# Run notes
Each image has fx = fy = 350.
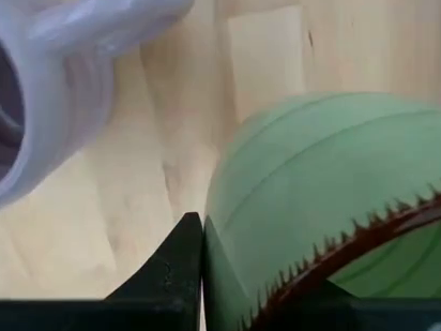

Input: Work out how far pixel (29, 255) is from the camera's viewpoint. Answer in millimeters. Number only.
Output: 223
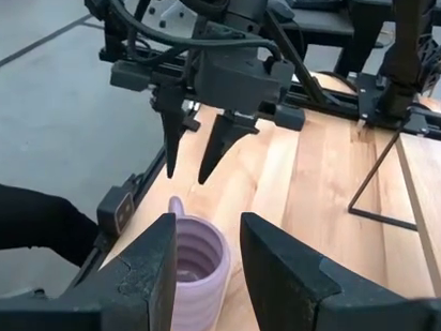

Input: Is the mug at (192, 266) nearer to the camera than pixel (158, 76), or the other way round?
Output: pixel (158, 76)
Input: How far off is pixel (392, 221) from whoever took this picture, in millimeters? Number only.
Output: 534
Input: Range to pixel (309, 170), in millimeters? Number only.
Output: 595
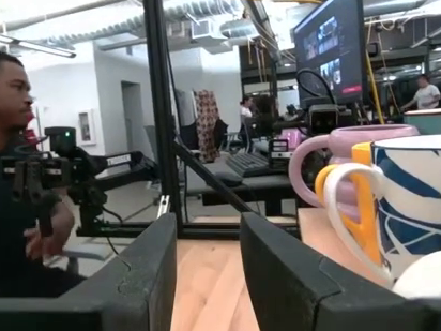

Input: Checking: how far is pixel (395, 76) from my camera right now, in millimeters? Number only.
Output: 5490
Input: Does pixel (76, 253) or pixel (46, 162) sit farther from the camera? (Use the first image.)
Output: pixel (76, 253)
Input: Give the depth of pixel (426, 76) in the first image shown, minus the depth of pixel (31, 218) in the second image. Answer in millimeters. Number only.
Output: -478
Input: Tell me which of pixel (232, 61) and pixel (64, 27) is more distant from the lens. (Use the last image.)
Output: pixel (232, 61)
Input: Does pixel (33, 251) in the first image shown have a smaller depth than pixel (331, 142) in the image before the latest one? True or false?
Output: true
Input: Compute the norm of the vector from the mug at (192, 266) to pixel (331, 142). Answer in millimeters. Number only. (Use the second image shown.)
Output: 402
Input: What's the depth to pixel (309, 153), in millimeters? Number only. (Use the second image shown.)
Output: 628
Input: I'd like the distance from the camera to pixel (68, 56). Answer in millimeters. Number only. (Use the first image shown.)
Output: 107
